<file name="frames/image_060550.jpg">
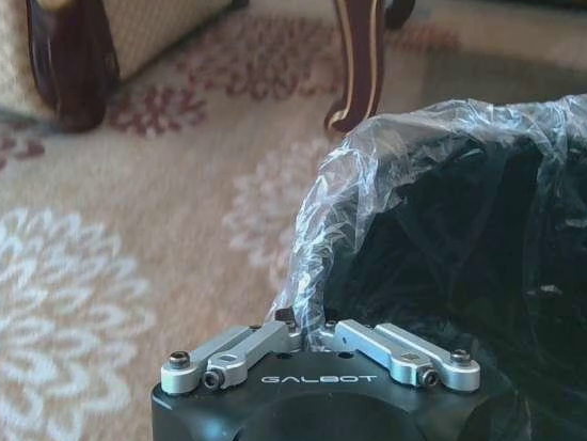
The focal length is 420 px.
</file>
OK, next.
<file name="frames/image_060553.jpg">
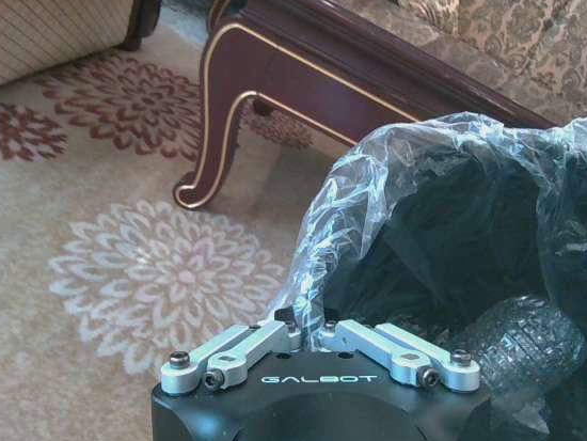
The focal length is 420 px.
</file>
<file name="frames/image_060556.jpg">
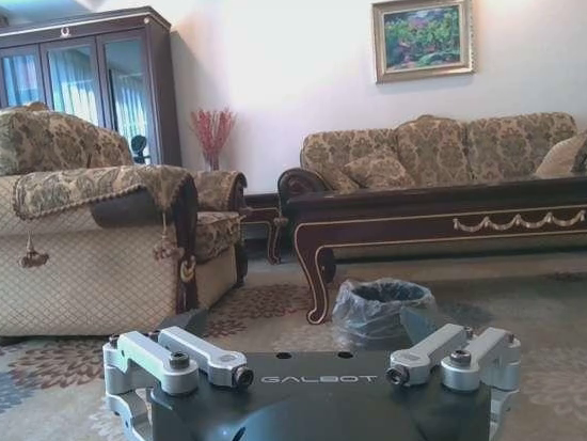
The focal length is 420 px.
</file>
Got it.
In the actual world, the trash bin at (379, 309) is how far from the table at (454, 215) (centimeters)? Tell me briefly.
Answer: Approximately 73.4 centimeters.
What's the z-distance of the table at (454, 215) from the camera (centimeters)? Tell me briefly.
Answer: Depth: 158.5 centimeters.
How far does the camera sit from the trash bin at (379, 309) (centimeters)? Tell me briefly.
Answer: Approximately 101.1 centimeters.
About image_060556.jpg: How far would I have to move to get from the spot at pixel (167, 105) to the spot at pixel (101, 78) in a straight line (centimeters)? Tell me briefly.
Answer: 55.2 centimeters
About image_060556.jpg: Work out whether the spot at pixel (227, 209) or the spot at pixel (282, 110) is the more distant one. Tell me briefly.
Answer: I think the spot at pixel (282, 110).
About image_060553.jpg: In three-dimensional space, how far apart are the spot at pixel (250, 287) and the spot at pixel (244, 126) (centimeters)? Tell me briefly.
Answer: Roughly 70.2 centimeters.
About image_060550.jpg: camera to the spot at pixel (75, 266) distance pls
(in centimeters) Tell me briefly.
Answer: Approximately 57.1 centimeters.
